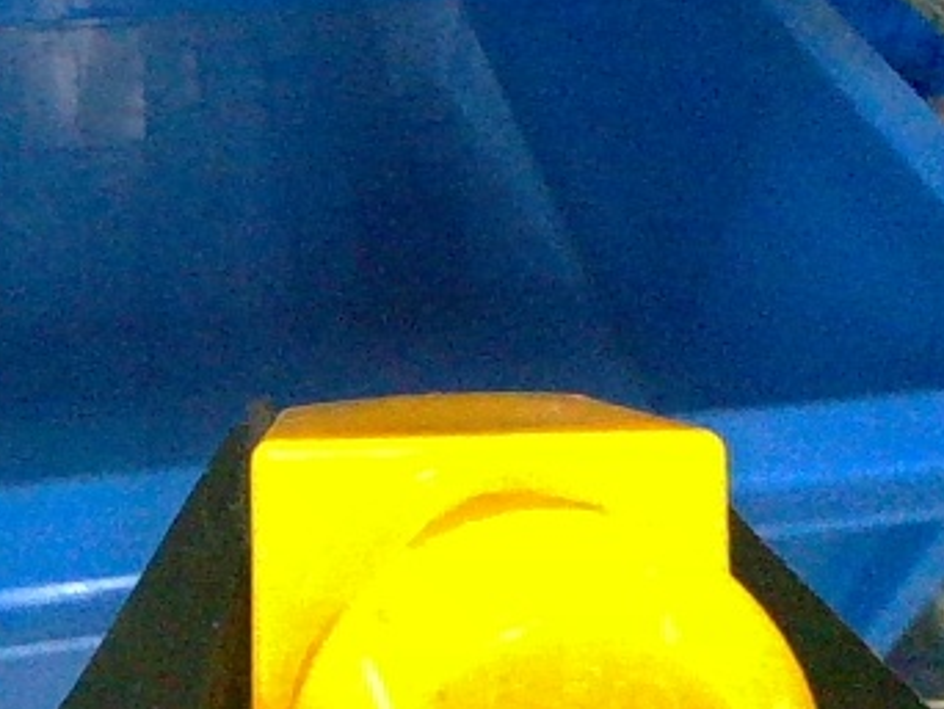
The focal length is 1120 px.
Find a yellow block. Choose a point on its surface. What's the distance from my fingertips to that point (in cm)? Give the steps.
Where the fingertips would meet: pixel (426, 472), depth ≈ 10.0 cm
Yellow block: pixel (517, 663), depth ≈ 6.1 cm
Ahead = object depth − fingertip depth = 6.1 − 10.0 = -3.9 cm
Right of the fingertips ≈ 0.2 cm
Down from the fingertips ≈ 0.2 cm
Total distance = √(ahead² + right² + down²) = √((-3.9)² + 0.2² + 0.2²) = 3.9 cm
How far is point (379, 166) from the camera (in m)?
0.545
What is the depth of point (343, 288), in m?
0.485
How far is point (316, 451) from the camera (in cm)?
7.1
